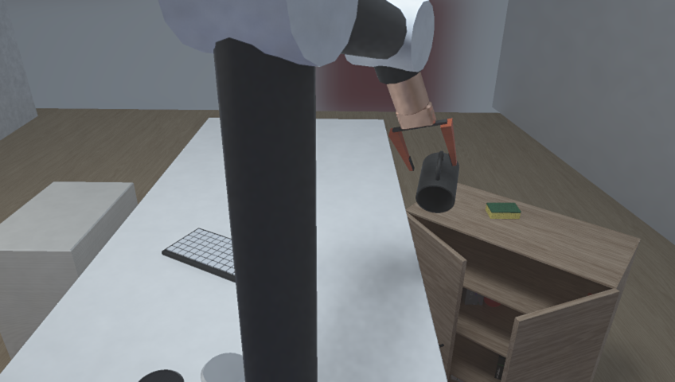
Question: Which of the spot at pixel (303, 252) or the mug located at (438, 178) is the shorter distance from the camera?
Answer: The spot at pixel (303, 252)

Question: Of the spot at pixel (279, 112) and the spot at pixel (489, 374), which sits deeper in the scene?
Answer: The spot at pixel (489, 374)

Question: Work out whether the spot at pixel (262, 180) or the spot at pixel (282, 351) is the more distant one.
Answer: The spot at pixel (282, 351)

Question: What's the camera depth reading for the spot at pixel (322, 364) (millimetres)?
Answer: Roughly 874 mm

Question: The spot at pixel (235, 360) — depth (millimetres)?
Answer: Roughly 737 mm

